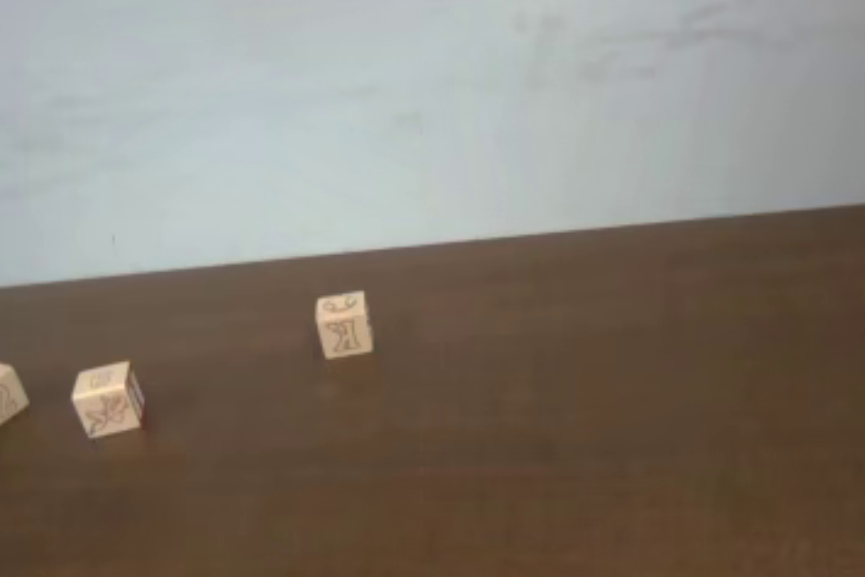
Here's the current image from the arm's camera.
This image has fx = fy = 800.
The span of the block at <108, 397> from edge to edge is 37 millimetres.
From where the picture was taken, the block at <108, 397> is about 447 millimetres away.
